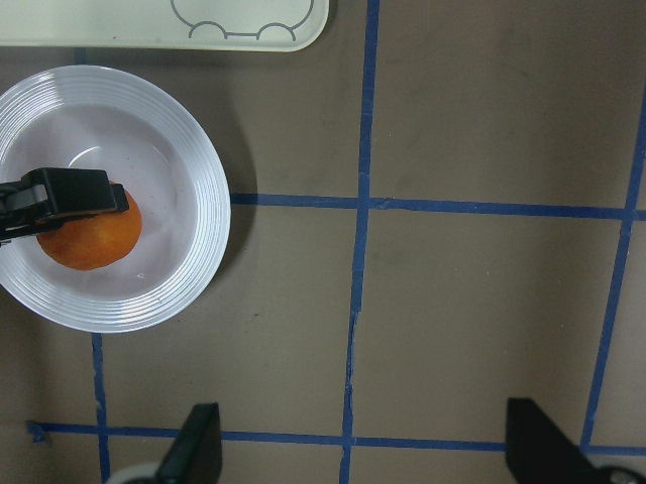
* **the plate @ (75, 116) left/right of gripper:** left
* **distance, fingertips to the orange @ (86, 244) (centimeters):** 27.8
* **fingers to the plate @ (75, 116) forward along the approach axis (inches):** 9.2
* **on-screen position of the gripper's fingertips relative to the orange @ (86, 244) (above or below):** below
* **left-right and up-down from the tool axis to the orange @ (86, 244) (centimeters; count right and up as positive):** -19.2, 3.4
